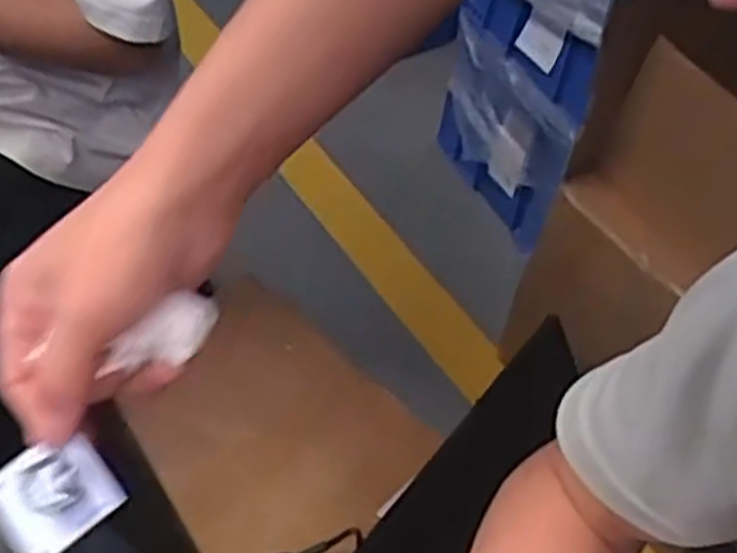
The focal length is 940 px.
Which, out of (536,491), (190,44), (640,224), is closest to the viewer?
(536,491)

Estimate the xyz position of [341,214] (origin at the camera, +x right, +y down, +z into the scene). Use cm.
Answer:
(-4.5, -10.2, 153.5)

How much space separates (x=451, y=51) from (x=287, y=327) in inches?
23.33

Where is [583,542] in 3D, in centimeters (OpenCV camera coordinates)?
(9.6, 12.0, 44.0)

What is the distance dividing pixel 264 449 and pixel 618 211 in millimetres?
495

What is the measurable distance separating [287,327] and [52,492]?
836 mm

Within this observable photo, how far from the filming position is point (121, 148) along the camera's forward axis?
0.884m

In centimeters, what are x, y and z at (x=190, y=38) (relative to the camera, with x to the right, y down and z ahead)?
(-35.8, -47.9, 185.6)

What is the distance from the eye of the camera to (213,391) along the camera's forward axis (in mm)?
1116

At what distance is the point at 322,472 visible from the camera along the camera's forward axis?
110.0cm

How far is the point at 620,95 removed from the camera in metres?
1.094

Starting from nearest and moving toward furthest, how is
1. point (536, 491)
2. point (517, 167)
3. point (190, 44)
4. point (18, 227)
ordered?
point (536, 491) < point (18, 227) < point (517, 167) < point (190, 44)

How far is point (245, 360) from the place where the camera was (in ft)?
3.770

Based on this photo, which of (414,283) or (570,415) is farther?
(414,283)

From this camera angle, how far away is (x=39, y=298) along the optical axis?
1.311 ft

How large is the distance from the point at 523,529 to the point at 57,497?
213mm

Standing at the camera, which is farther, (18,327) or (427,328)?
(427,328)

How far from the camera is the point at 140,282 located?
1.261 feet

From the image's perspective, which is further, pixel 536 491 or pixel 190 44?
pixel 190 44

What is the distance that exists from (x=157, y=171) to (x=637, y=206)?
0.856m

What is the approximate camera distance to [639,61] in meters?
1.066

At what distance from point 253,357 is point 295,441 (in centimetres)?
11.8

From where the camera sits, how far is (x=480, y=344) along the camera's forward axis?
154.7cm
